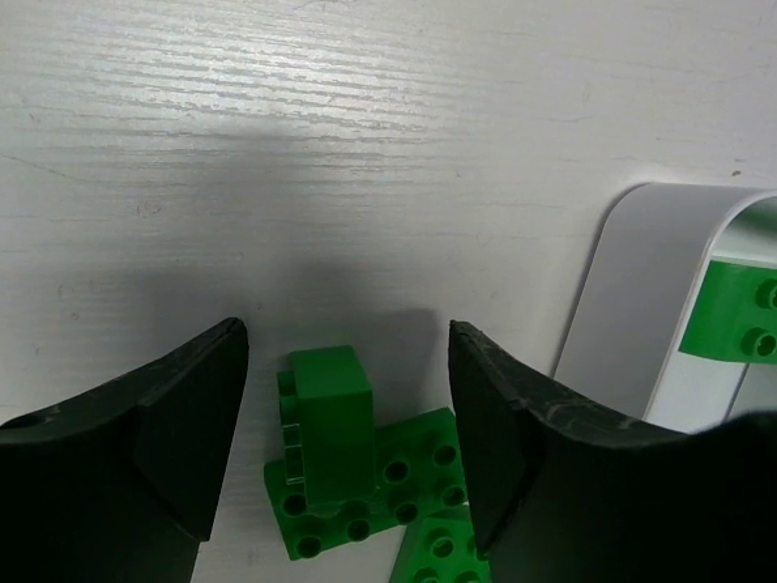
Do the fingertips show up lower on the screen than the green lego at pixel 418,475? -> no
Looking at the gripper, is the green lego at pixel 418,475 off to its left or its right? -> right
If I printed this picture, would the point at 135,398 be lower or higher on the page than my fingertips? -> lower
